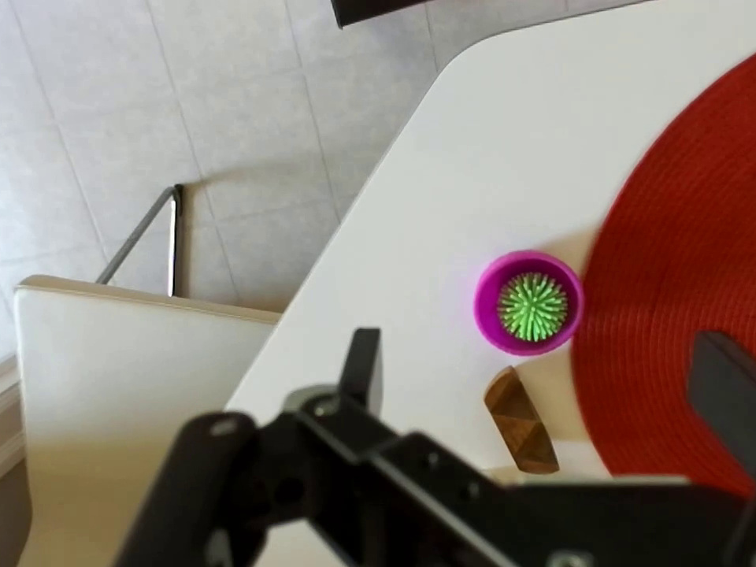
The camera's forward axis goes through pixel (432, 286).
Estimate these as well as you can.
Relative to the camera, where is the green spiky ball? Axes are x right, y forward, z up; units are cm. (5.5, 31.0, -0.6)
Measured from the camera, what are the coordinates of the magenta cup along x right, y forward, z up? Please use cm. (5.1, 30.7, 1.3)
